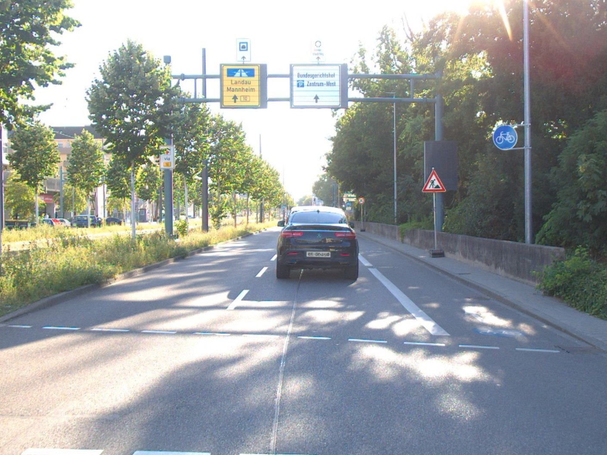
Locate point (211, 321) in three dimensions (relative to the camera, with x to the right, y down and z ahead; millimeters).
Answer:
(-1371, 1341, 10413)

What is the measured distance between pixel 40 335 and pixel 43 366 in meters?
2.05

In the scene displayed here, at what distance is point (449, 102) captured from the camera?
2582 cm

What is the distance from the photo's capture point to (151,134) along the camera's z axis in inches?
883

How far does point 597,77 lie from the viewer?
17.6m

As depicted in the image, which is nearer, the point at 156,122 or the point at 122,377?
the point at 122,377

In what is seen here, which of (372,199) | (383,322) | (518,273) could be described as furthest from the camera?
(372,199)

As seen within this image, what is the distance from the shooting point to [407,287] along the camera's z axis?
1551 centimetres

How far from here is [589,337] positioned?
30.4ft

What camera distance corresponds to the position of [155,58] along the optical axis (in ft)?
73.3

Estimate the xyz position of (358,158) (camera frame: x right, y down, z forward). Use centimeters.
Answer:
(524, -630, 6608)

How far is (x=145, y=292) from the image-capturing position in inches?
559

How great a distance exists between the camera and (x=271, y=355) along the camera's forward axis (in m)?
7.85

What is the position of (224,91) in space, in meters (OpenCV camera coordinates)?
(-3.14, -5.18, 27.64)

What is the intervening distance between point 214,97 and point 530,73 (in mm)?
14228

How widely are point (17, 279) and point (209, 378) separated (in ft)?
24.0

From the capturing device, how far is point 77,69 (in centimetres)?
1394

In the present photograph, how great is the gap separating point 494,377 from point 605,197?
6893 mm

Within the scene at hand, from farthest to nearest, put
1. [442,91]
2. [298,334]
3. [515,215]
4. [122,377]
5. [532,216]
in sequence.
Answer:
[442,91] → [515,215] → [532,216] → [298,334] → [122,377]

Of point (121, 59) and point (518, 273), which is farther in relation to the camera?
point (121, 59)

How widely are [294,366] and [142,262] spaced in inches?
499

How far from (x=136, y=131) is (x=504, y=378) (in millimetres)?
17821
